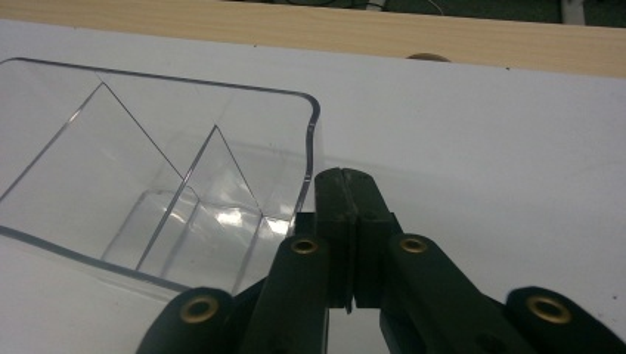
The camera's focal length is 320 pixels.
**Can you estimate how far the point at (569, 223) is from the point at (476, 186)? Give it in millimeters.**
Looks like 49 mm.

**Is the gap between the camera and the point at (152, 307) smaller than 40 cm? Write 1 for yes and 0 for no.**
1

